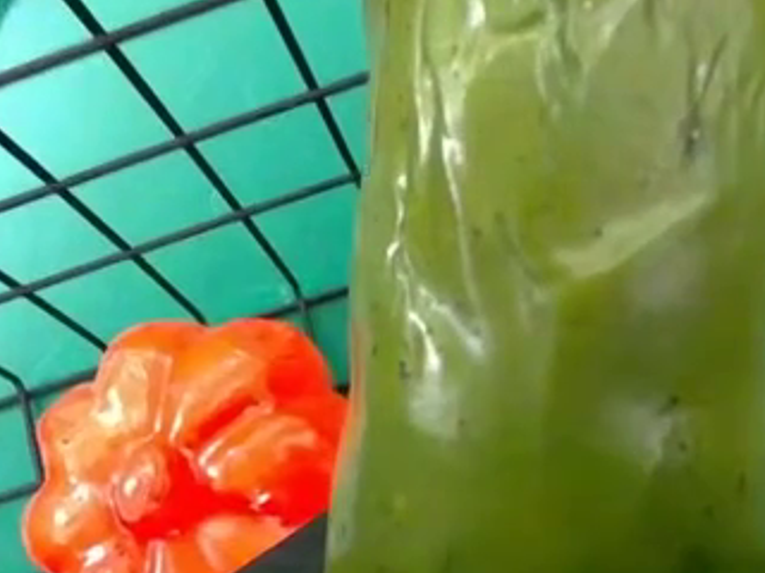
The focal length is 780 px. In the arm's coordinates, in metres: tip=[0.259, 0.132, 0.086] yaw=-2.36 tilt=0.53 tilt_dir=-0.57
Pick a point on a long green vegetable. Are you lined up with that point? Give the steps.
Long green vegetable: pixel (555, 409)
Going straight down, the gripper lands at: (525, 527)
Gap right in the picture: about 0.004 m
Gap up in the picture: about 0.010 m
Picture right, in the arm's axes = (cos(yaw), sin(yaw)) = (cos(-2.36), sin(-2.36)) = (-0.710, -0.704)
Picture up, in the arm's axes = (-sin(yaw), cos(yaw)) = (0.704, -0.710)
Move = gap right * picture right + gap up * picture up = 0.004 * (-0.710, -0.704) + 0.010 * (0.704, -0.710) = (0.004, -0.010) m
Goal = tip + move = (0.259, 0.132) + (0.004, -0.010) = (0.263, 0.122) m
Length of the move = sqrt(0.004^2 + (-0.010)^2) = 0.011 m
Lined up (within 0.02 m)? 0.011 < 0.02, so yes
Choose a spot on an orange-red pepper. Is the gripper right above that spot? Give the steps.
Orange-red pepper: pixel (173, 504)
Going straight down, the gripper lands at: (525, 527)
Gap right in the picture: about -0.069 m
Gap up in the picture: about 0.004 m
Picture right, in the arm's axes = (cos(yaw), sin(yaw)) = (cos(-2.36), sin(-2.36)) = (-0.710, -0.704)
Picture up, in the arm's axes = (-sin(yaw), cos(yaw)) = (0.704, -0.710)
Move = gap right * picture right + gap up * picture up = -0.069 * (-0.710, -0.704) + 0.004 * (0.704, -0.710) = (0.052, 0.046) m
Goal = tip + move = (0.259, 0.132) + (0.052, 0.046) = (0.311, 0.178) m
Length of the move = sqrt(0.052^2 + 0.046^2) = 0.069 m
Lined up (within 0.02 m)? 0.069 >= 0.02, so no
